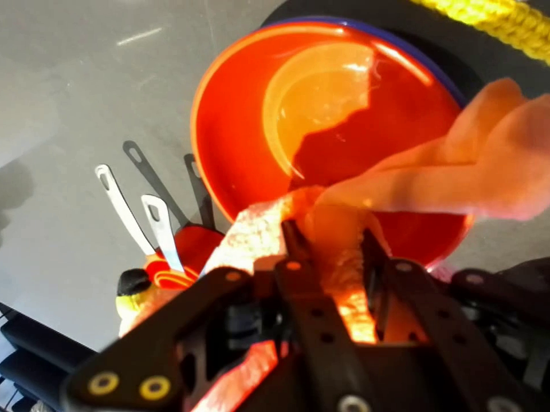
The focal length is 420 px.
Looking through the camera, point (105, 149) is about three hundred fifty-three millimetres away.
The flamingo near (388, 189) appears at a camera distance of one hundred fifty-four millimetres.
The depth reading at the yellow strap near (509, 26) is one hundred seventy-eight millimetres.
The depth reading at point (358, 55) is one hundred ninety-seven millimetres.
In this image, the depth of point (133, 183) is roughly three hundred sixty-two millimetres.
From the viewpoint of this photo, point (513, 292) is one hundred nineteen millimetres away.
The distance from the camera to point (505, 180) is one hundred thirty-eight millimetres.
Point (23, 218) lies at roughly five hundred nineteen millimetres from the camera.
